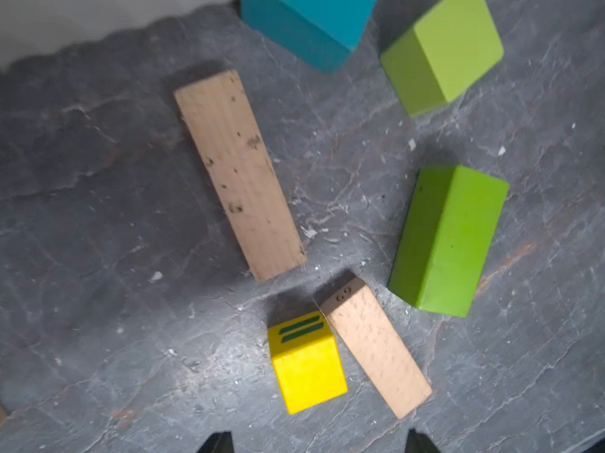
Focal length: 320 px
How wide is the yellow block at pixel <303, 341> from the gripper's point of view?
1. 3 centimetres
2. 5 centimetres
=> 1
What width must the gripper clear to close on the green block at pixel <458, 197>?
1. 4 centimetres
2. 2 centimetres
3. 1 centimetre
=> 1
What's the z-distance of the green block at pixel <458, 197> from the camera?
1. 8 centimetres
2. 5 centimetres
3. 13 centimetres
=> 3
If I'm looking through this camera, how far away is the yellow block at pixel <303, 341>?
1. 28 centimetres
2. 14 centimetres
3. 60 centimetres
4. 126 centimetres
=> 2
